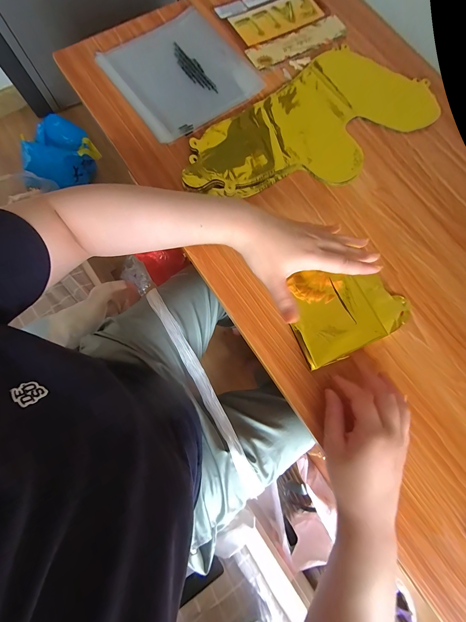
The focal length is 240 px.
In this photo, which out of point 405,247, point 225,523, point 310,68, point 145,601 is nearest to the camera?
point 145,601

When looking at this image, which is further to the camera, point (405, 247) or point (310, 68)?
point (310, 68)

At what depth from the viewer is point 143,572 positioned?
0.627 ft

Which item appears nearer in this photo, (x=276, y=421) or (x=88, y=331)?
(x=276, y=421)

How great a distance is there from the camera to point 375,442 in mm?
239

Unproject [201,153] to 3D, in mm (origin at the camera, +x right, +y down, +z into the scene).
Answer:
(-47, -237, 368)

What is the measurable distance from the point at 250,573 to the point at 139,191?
77.0 centimetres

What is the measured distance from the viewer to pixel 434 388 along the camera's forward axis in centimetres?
32.0

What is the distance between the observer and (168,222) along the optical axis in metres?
0.27

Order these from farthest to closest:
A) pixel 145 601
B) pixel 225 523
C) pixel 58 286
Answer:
pixel 58 286 > pixel 225 523 > pixel 145 601

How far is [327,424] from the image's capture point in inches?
10.91

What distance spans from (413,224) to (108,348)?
0.57 metres

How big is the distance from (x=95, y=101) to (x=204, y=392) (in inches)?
21.49

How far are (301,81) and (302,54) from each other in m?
0.06

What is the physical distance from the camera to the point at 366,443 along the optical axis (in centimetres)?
24.1

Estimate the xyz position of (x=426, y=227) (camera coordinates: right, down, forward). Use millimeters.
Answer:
(294, -127, 373)

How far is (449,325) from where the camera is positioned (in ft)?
1.10

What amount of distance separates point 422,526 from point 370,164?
50.6 centimetres

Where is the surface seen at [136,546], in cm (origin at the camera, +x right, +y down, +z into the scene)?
(-7.9, 19.2, 20.0)

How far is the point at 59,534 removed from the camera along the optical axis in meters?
0.17

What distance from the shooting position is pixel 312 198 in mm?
372

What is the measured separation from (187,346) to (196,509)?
0.30 metres

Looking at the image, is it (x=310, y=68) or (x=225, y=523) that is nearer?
(x=310, y=68)
